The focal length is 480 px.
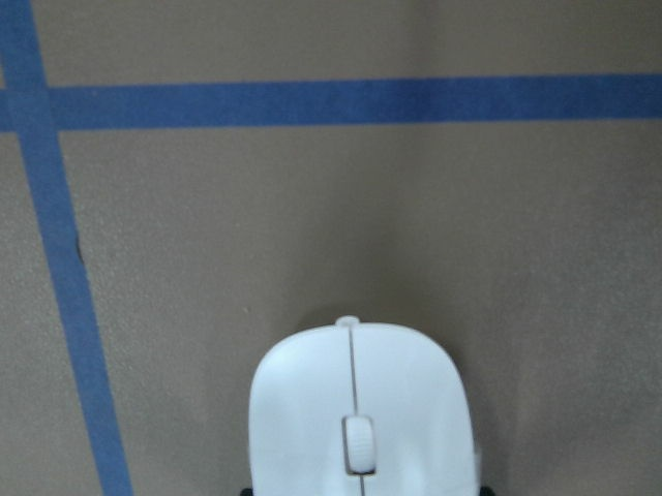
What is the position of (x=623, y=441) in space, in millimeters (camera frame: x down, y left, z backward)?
(62, -94, -154)

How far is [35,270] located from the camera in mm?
139

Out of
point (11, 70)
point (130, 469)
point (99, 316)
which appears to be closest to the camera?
point (11, 70)

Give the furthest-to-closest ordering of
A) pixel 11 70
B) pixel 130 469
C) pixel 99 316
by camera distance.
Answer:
pixel 130 469 → pixel 99 316 → pixel 11 70

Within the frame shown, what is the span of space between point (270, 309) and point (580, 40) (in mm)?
105

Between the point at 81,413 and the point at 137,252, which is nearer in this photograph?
the point at 137,252

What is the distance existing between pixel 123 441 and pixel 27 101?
0.109 metres

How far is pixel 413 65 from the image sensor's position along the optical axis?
0.378 ft

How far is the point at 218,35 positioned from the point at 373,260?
0.070 metres

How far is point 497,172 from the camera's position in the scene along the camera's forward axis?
12.4cm

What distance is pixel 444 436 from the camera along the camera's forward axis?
13.0cm

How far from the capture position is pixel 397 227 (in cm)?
13.0

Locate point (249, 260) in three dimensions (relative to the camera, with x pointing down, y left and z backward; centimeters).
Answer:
(0.3, 2.3, -13.5)

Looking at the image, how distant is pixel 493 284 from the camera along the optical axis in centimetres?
13.6

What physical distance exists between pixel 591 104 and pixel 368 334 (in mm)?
80

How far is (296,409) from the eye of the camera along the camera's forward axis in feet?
0.428

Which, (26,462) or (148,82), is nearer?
(148,82)

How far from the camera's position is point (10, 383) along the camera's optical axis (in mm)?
154

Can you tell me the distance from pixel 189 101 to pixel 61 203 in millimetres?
47

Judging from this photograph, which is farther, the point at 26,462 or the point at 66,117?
the point at 26,462

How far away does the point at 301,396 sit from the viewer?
13.0 centimetres

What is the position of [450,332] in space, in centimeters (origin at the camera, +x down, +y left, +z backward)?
(2.4, -3.6, -14.3)

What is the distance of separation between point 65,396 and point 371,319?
0.102 metres
